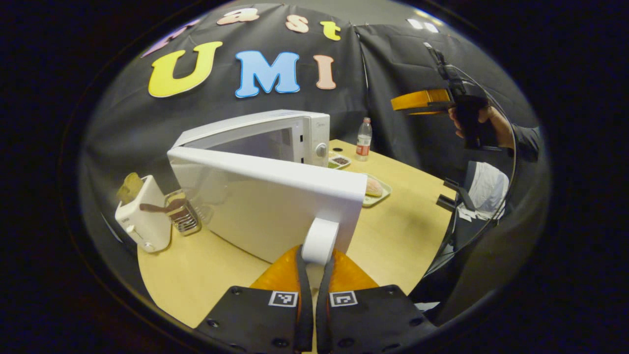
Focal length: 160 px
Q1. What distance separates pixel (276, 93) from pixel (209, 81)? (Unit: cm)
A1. 36.1 centimetres

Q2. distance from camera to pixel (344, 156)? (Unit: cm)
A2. 81.5 centimetres

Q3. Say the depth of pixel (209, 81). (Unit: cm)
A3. 42.8 centimetres

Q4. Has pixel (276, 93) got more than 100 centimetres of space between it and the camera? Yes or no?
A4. no

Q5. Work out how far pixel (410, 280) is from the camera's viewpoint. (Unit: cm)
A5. 23.1 centimetres

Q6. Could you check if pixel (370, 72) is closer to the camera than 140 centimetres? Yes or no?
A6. yes

